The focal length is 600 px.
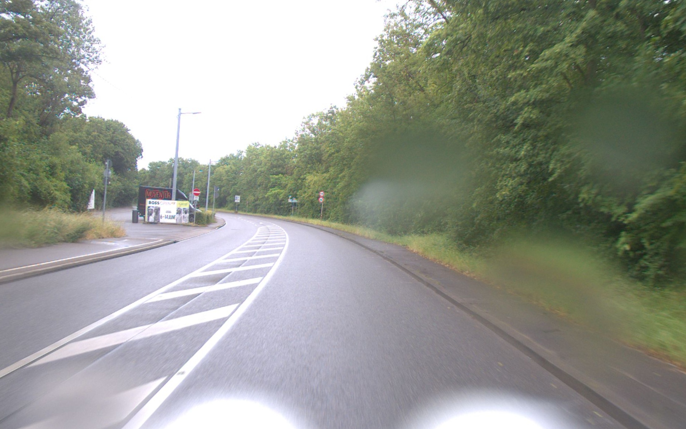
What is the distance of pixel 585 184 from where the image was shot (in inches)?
525

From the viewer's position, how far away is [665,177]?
11913 mm

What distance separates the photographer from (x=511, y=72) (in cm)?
1455

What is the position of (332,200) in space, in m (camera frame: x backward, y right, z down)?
(-69.32, -1.23, -1.49)

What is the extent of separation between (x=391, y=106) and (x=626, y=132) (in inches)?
1492

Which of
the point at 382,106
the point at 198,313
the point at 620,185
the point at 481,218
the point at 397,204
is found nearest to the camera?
the point at 198,313

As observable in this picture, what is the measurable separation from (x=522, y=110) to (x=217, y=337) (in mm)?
10950

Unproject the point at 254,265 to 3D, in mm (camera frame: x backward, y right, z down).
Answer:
(-17702, -2598, 1444)

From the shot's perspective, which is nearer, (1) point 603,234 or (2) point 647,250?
(2) point 647,250

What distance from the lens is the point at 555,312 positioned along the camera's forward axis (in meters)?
9.28

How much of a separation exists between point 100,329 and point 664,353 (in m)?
6.87

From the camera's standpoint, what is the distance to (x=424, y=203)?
29915 millimetres

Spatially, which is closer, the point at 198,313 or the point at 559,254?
the point at 198,313

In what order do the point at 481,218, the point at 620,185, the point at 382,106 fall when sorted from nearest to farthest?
the point at 620,185
the point at 481,218
the point at 382,106

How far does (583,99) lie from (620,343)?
8055 mm

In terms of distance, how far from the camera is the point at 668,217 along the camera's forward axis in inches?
448

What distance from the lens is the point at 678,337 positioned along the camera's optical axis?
640 cm

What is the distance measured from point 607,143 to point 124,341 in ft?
31.1

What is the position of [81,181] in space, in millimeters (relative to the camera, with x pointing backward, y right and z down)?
(-55487, -24002, -2910)

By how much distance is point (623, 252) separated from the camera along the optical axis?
1285 cm

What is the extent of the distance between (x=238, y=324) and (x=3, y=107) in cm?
2171

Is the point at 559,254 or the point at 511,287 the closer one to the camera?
the point at 511,287

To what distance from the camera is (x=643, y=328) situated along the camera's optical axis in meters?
7.11
